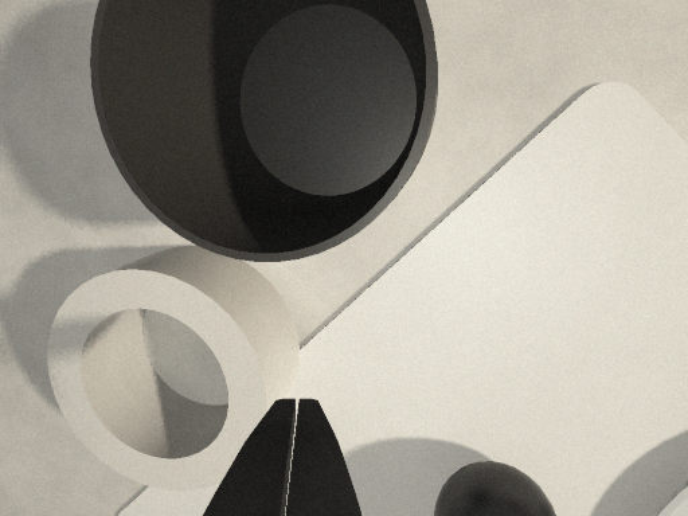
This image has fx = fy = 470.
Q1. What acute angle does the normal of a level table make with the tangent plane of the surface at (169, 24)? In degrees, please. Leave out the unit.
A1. 3

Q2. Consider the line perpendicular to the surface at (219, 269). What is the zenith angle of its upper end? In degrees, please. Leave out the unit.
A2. 90

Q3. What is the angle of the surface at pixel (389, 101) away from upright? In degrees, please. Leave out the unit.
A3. 90

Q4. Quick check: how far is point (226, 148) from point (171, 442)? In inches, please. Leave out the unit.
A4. 6

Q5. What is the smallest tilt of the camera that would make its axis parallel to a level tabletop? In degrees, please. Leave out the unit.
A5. 71

